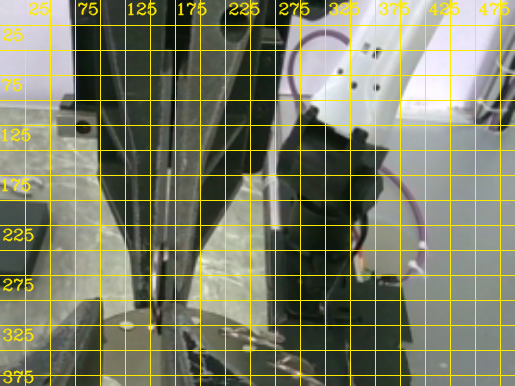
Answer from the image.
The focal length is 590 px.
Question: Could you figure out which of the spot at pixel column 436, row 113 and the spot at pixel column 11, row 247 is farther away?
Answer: The farther one is the spot at pixel column 436, row 113.

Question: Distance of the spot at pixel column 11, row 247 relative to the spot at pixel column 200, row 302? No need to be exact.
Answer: Around 19 centimeters.

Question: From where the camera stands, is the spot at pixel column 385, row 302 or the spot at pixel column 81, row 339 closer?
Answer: The spot at pixel column 81, row 339, by the look of it.

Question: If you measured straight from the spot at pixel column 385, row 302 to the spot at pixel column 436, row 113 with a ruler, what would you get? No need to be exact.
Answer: Looks like 37 centimeters.

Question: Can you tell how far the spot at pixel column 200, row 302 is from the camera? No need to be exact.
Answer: 55 centimeters.

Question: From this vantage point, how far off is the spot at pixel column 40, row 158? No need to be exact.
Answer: It's roughly 69 centimeters from the lens.

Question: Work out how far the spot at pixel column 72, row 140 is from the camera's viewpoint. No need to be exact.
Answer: Looks like 72 centimeters.

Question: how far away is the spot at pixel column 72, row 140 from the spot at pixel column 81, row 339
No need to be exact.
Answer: 65 centimeters

